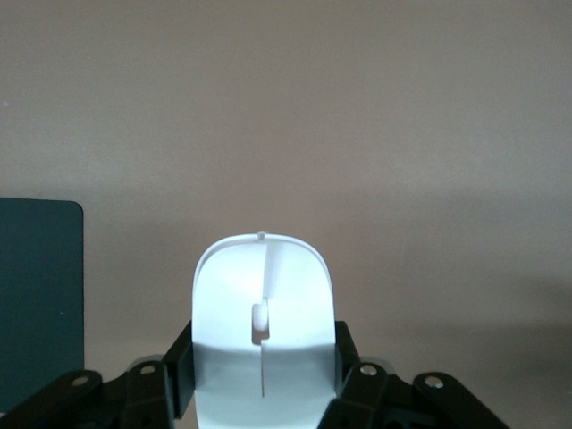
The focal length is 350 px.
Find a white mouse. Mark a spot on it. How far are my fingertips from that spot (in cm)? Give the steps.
Where the fingertips would meet: pixel (267, 349), depth ≈ 16.4 cm
White mouse: pixel (264, 331), depth ≈ 13.1 cm
Forward = object depth - fingertip depth = 13.1 - 16.4 = -3.3 cm
Right of the fingertips ≈ 0.1 cm
Down from the fingertips ≈ -2.0 cm
Total distance = sqrt(forward^2 + right^2 + down^2) = sqrt((-3.3)^2 + 0.1^2 + (-2.0)^2) = 3.9 cm
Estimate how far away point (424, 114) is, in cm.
32.3
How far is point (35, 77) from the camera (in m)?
0.306
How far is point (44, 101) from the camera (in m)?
0.308
